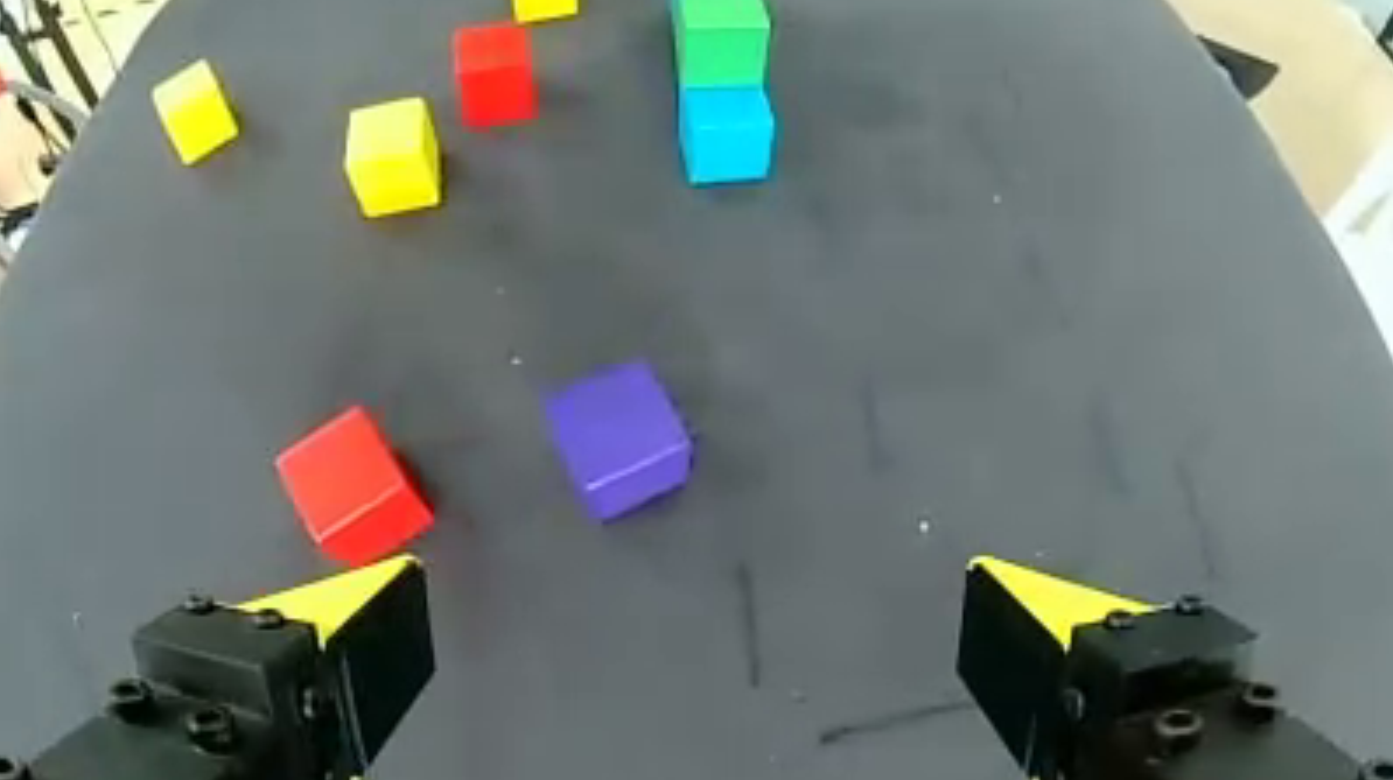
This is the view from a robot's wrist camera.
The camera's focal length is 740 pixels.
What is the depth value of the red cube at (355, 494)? Close to 17.1 cm.
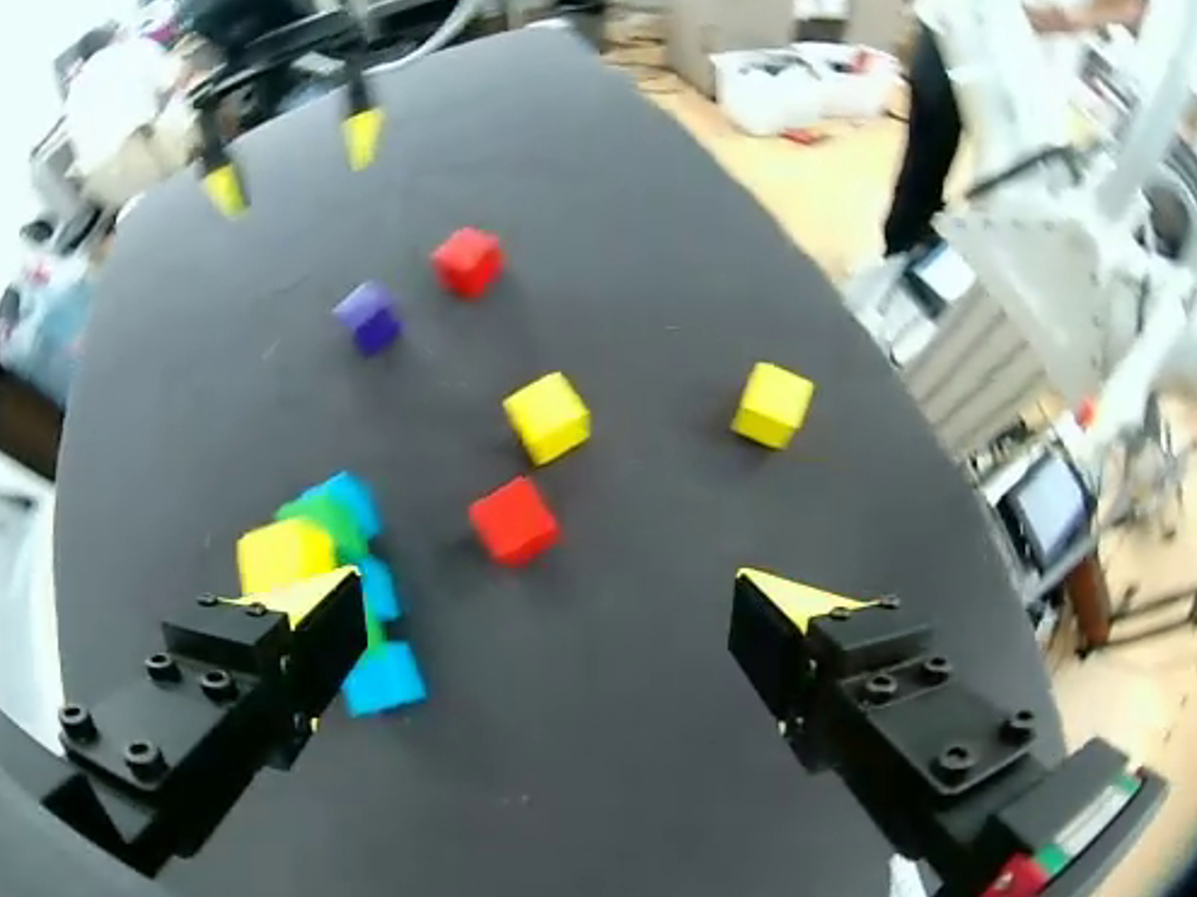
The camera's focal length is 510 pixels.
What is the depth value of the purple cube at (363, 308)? Close to 31.7 cm.
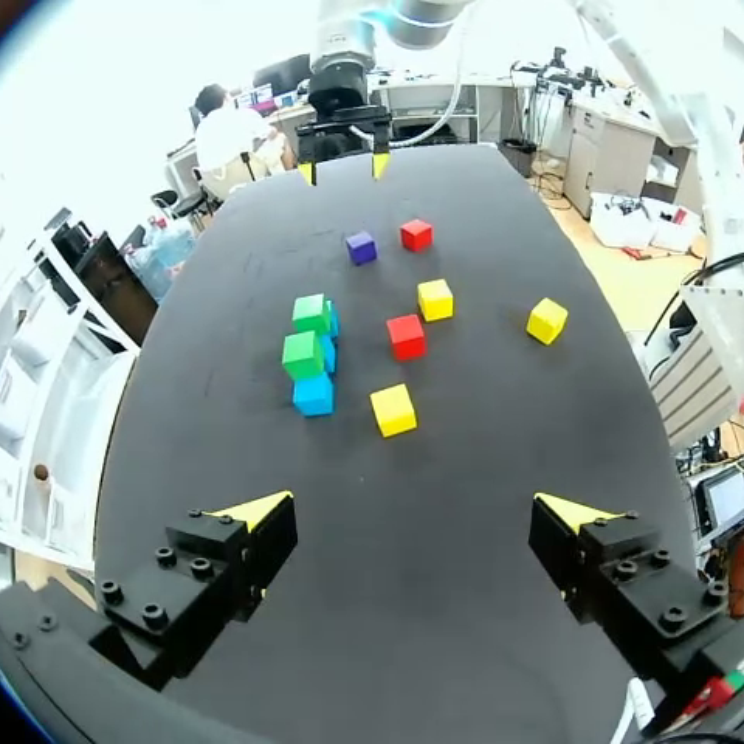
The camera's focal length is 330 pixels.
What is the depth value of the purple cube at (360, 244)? Close to 39.9 cm.
